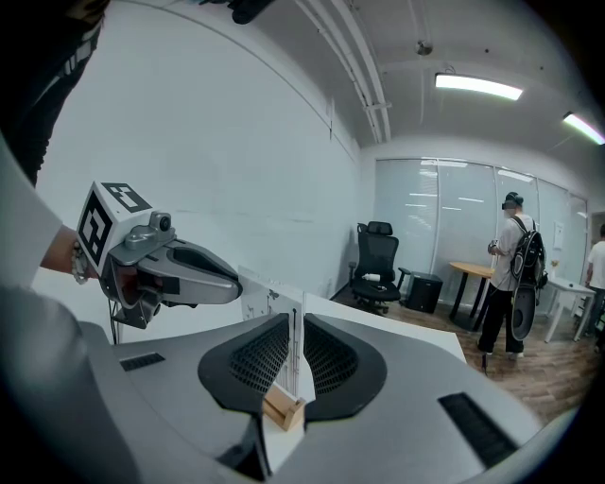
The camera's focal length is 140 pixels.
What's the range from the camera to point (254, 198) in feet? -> Around 2.4 feet
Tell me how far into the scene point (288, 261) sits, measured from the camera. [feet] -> Around 3.4 feet
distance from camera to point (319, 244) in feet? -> Around 4.5 feet
